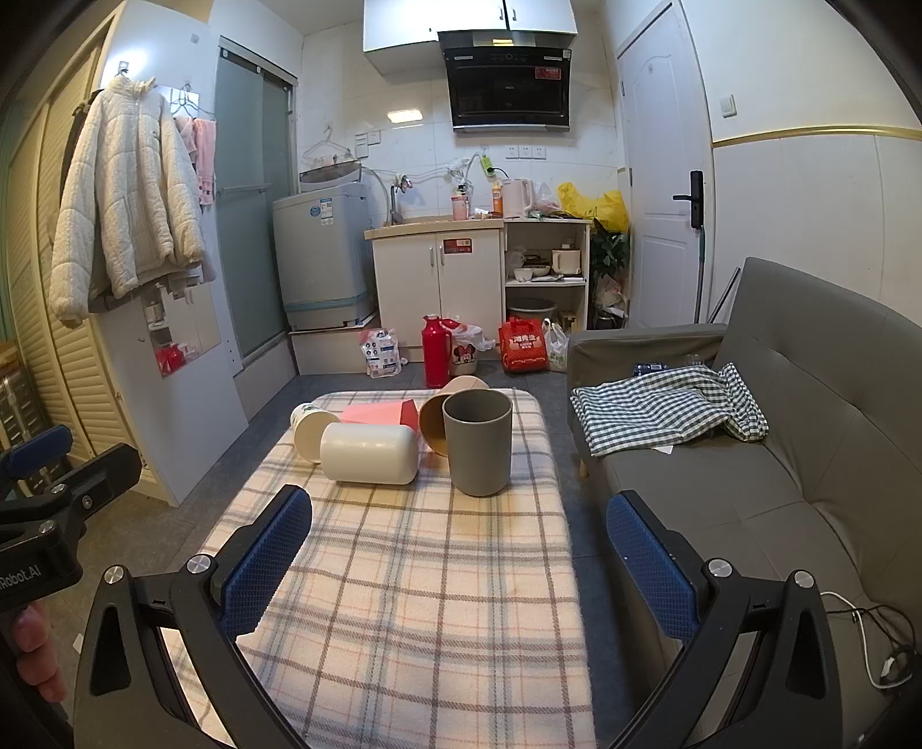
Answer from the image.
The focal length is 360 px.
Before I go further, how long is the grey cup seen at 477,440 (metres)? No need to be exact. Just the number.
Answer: 0.12
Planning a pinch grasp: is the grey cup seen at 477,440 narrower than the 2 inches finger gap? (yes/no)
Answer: No.
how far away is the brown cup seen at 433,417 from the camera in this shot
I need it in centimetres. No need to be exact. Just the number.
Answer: 45
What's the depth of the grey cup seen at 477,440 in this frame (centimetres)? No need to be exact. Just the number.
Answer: 34
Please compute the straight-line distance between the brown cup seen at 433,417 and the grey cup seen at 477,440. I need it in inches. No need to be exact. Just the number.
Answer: 5
